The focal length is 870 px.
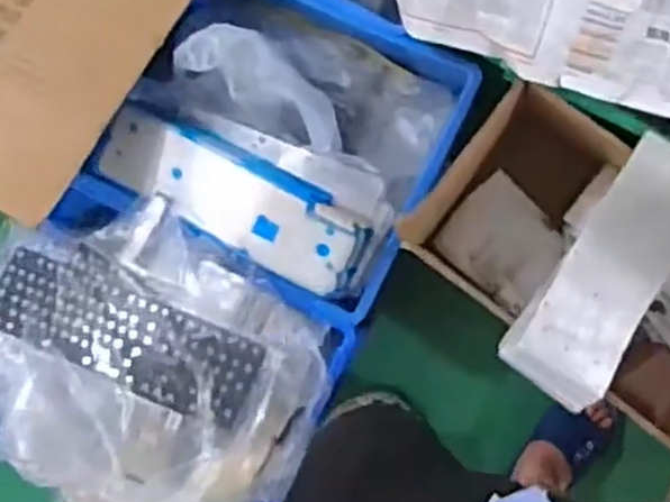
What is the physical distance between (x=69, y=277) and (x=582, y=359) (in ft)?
2.432

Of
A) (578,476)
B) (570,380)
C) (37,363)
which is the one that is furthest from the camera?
(578,476)

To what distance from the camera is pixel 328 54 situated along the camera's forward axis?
4.637ft

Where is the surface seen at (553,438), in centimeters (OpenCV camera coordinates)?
(36.4, 31.2, 143.3)

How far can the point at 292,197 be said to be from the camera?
1.248 m

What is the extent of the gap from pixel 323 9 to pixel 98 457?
737 mm

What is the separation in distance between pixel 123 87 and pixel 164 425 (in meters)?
0.504

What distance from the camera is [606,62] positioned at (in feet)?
3.664

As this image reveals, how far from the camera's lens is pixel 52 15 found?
132.6 centimetres

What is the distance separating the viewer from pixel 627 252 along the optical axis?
1118 millimetres

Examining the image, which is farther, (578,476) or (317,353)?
(578,476)

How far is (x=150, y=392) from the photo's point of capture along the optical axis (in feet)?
3.964

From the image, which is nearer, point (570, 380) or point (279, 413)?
point (570, 380)

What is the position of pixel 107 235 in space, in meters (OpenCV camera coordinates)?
(-0.336, -0.024, 1.313)

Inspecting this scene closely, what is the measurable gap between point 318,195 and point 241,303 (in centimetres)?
19.3

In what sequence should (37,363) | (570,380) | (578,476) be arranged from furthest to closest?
(578,476), (37,363), (570,380)

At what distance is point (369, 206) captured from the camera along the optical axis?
1278 mm

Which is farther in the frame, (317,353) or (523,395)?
(523,395)

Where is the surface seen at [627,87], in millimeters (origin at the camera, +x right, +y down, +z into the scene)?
(398, -223, 1152)

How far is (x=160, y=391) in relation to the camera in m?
1.209

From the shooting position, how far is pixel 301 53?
142.7 centimetres

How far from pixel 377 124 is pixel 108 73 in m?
0.444

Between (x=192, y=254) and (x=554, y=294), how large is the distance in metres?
0.518
